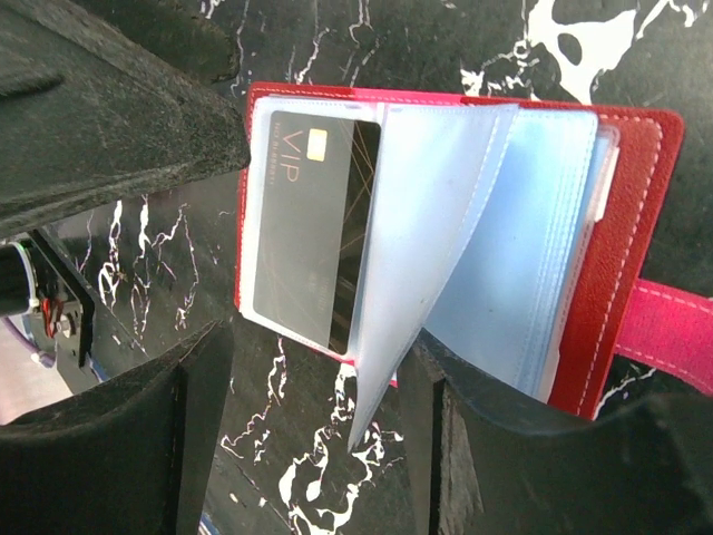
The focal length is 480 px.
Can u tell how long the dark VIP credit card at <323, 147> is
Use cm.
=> 8.5cm.
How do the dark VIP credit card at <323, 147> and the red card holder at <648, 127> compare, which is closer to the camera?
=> The red card holder.
